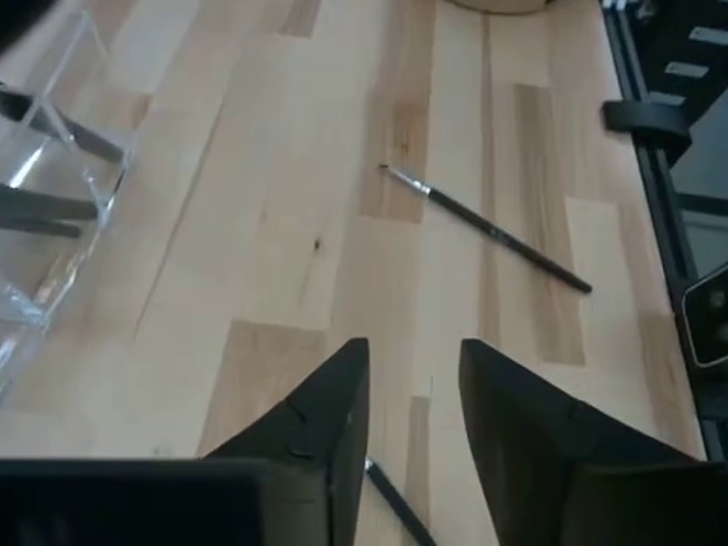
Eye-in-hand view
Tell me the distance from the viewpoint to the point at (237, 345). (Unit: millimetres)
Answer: The point at (237, 345) sits about 241 mm away.
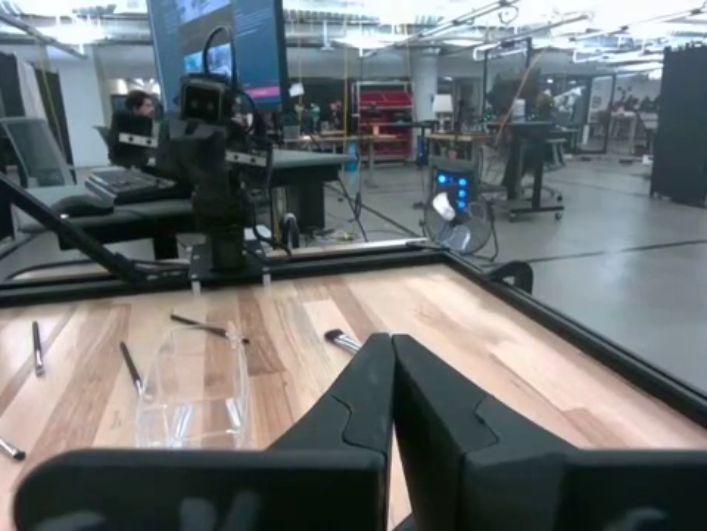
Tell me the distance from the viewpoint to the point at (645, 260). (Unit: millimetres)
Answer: The point at (645, 260) sits about 3544 mm away.
